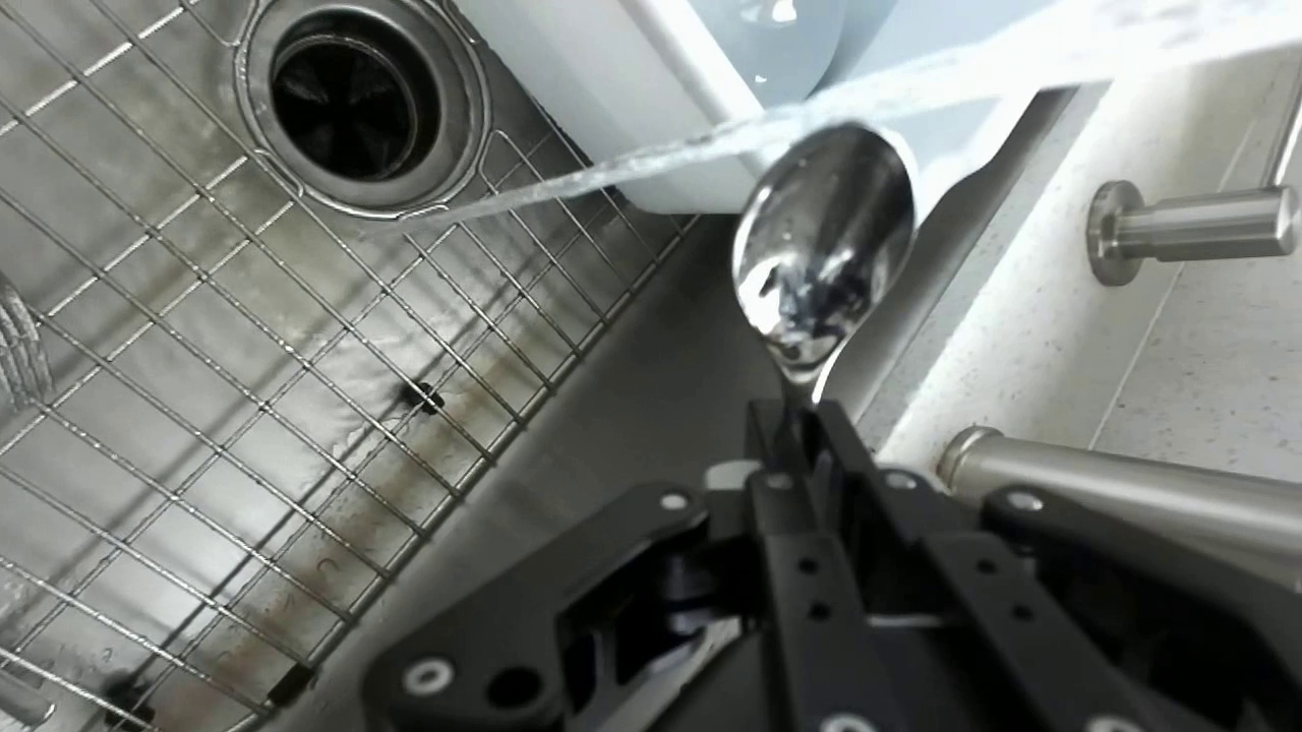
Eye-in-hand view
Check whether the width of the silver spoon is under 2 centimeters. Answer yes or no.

no

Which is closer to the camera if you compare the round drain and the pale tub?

The pale tub, it seems.

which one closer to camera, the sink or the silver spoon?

Closer: the silver spoon

